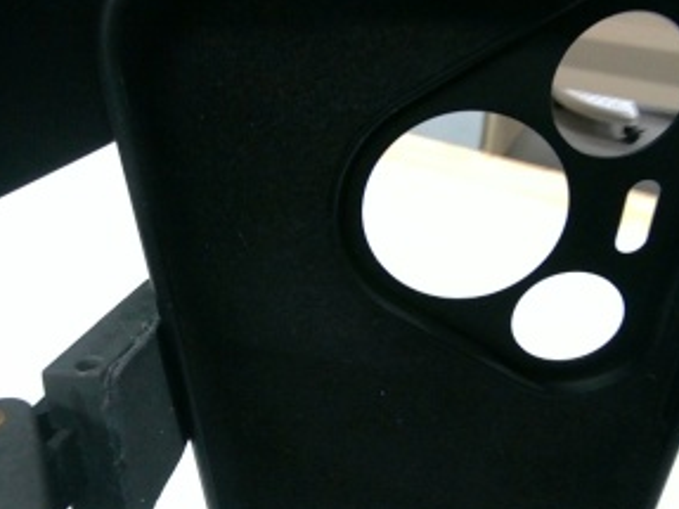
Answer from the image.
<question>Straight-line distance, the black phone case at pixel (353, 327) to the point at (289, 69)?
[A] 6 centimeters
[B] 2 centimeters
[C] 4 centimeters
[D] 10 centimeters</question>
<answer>[C]</answer>
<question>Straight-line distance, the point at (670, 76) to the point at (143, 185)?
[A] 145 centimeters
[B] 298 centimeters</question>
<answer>[A]</answer>
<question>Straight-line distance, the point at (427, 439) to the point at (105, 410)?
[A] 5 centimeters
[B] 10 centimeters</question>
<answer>[A]</answer>
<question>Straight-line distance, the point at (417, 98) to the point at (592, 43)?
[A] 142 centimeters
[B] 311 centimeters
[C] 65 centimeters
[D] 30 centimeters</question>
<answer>[A]</answer>
